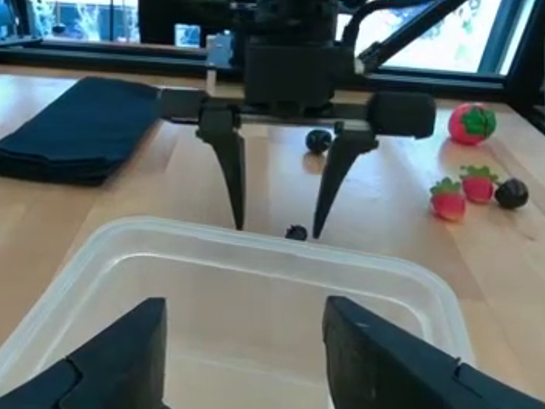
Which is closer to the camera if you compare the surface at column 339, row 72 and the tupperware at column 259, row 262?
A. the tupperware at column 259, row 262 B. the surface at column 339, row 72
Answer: A. the tupperware at column 259, row 262
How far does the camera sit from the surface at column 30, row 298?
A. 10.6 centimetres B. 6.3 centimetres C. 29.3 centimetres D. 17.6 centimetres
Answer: C. 29.3 centimetres
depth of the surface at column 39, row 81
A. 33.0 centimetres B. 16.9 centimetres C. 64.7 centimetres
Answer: C. 64.7 centimetres
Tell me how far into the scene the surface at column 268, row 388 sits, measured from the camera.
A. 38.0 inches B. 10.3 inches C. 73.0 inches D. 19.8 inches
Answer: B. 10.3 inches
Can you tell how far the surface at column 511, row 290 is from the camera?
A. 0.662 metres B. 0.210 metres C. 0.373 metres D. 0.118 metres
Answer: C. 0.373 metres
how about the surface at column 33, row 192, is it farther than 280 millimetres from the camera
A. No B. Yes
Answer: B. Yes
